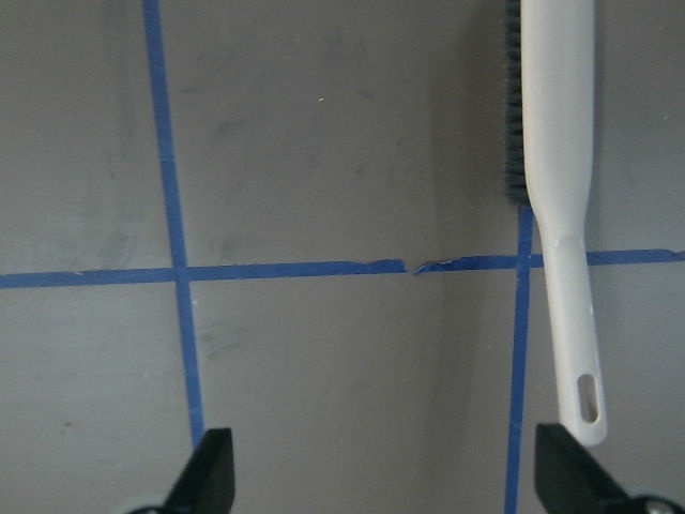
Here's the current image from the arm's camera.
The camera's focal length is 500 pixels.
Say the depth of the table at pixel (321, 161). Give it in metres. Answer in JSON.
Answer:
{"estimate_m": 0.327}
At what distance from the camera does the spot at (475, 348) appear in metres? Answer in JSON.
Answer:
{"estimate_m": 0.361}
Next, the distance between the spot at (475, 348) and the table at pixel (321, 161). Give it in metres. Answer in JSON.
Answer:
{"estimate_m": 0.174}
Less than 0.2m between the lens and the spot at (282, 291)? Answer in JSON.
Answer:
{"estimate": false}
